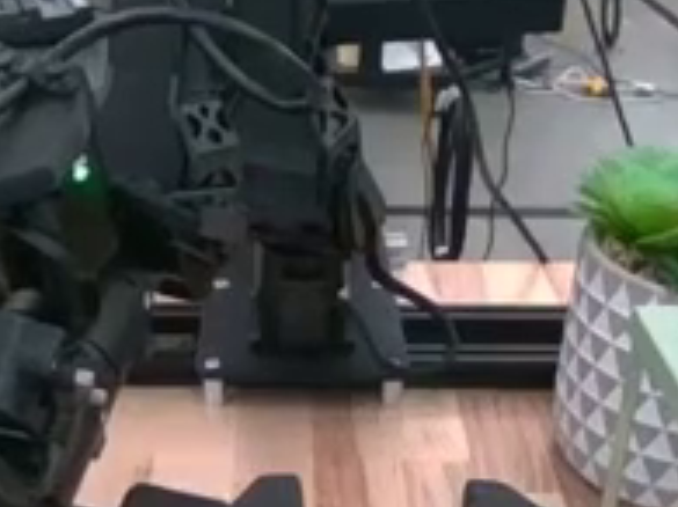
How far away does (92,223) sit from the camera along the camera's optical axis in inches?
16.48

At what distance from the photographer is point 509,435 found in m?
0.641

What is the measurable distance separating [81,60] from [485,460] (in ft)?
1.022

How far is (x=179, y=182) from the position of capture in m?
0.465

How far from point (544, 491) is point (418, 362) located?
0.124 metres

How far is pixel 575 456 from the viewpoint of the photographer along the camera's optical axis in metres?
0.610

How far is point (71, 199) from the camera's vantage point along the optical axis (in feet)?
1.325

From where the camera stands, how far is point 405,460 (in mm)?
616

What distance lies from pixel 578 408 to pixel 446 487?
0.081 meters

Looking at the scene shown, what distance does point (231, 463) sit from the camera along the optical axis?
0.609 meters

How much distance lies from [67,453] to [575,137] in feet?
10.106

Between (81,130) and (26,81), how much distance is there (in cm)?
3.1

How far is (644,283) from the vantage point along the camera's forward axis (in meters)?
0.545

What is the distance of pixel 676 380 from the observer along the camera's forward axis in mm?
412

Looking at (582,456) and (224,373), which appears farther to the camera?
(224,373)

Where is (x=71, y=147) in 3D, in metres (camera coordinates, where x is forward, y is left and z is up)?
(0.398, 0.095, 0.037)

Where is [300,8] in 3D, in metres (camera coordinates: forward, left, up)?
(0.509, 0.018, 0.108)

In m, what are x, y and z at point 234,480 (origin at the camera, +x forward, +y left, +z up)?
(0.593, 0.056, -0.121)

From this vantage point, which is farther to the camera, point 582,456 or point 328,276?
point 328,276

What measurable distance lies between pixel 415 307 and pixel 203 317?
0.139 metres
